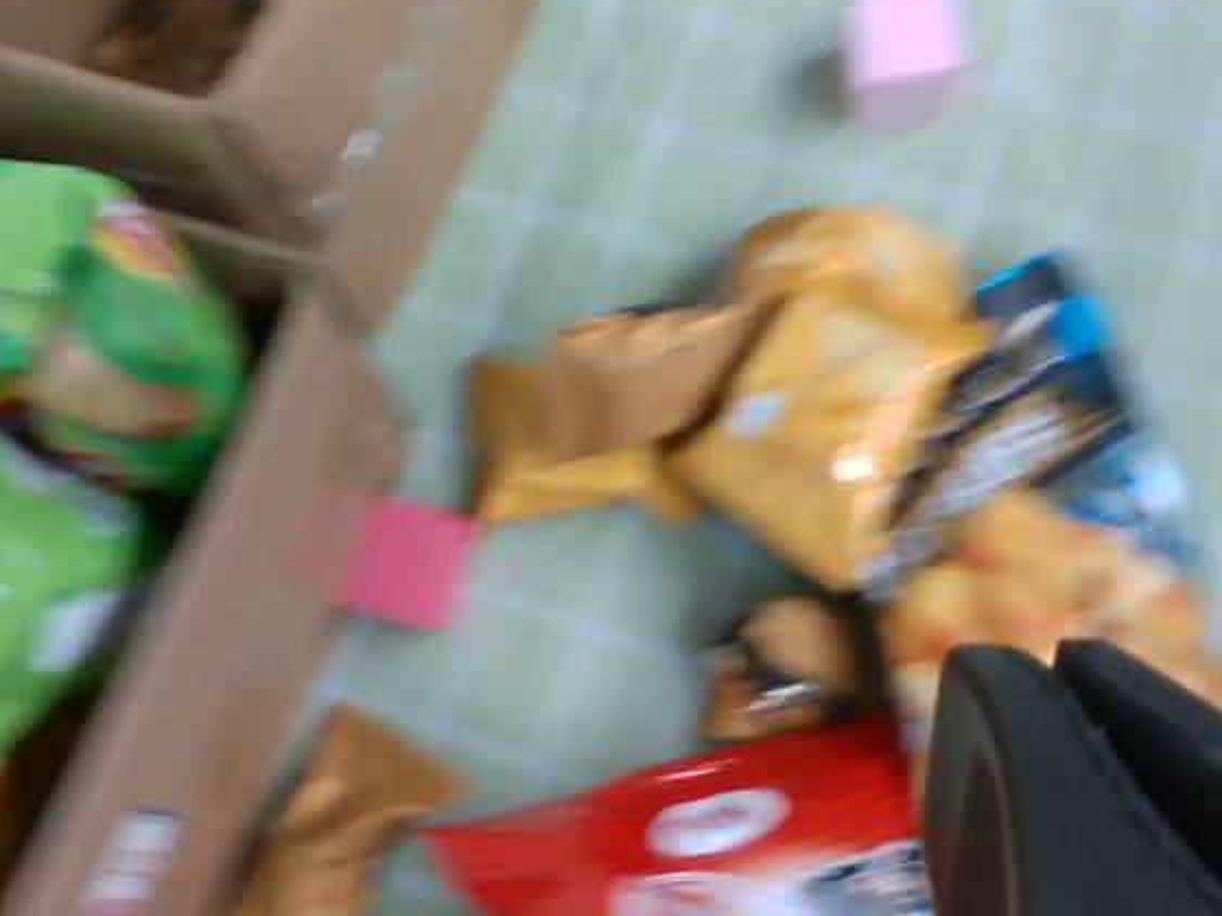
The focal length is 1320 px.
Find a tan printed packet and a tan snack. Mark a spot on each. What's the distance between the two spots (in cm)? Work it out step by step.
Tan printed packet: pixel (807, 451), depth ≈ 44.6 cm
Tan snack: pixel (868, 248), depth ≈ 48.9 cm
Offset across the image ≈ 8.0 cm
Depth offset = 48.9 - 44.6 = 4.3 cm
Straight-line distance = √(offset across the image² + depth offset²) = √(8.0² + 4.3²) = 9.1 cm
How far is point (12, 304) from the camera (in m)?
0.323
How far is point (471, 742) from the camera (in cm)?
49.5
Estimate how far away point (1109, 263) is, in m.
0.526
